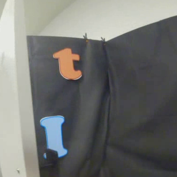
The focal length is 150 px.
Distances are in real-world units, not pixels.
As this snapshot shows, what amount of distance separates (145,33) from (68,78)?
63.0cm

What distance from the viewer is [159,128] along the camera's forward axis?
2.431 ft

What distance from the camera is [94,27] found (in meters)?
1.367

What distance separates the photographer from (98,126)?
1.004 m

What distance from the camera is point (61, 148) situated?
0.875 m

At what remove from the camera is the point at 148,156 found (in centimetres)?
73.7

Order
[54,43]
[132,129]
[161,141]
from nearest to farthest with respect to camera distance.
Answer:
1. [161,141]
2. [132,129]
3. [54,43]

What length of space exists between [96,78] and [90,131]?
1.342 feet

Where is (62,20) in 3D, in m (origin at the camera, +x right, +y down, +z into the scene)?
(-0.261, -1.078, 1.895)

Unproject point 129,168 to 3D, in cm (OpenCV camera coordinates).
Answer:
(28.2, 51.7, 80.1)

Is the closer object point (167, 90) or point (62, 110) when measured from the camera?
point (167, 90)

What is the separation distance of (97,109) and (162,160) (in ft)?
1.788

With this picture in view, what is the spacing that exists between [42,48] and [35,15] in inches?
55.15

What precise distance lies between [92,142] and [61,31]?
1581mm

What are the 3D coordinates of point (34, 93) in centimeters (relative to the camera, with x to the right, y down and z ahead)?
(-33.1, 3.0, 91.5)

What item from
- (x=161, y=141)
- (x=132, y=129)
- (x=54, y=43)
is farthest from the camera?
(x=54, y=43)

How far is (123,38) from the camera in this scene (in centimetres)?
103.9

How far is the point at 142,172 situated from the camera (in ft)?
2.378

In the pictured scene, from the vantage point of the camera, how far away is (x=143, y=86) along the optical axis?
0.878 meters

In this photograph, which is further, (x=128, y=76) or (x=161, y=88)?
(x=128, y=76)

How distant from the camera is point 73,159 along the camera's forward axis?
0.881 metres

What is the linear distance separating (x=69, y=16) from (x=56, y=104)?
144.1cm
